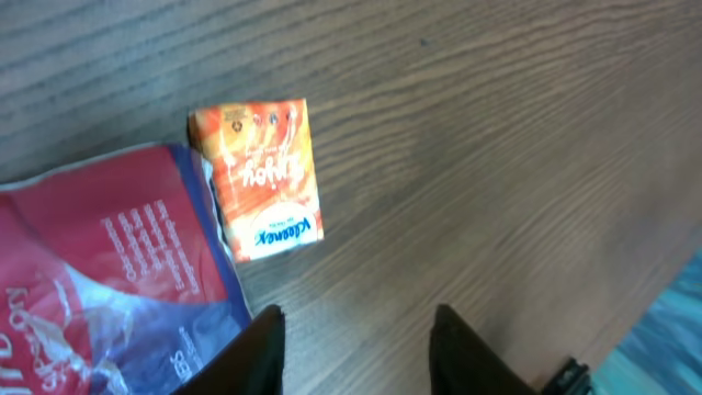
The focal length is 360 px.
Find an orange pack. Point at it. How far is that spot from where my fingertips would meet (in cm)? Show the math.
Where the fingertips would meet: pixel (348, 324), depth ≈ 9.5 cm
Orange pack: pixel (252, 137), depth ≈ 16.3 cm
Ahead = object depth - fingertip depth = 16.3 - 9.5 = 6.8 cm
Right of the fingertips ≈ -4.5 cm
Down from the fingertips ≈ -6.2 cm
Distance = √(ahead² + right² + down²) = √(6.8² + (-4.5)² + (-6.2)²) = 10.2 cm
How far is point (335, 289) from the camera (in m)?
0.234
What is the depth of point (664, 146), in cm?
45.2
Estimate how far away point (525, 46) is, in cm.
29.2
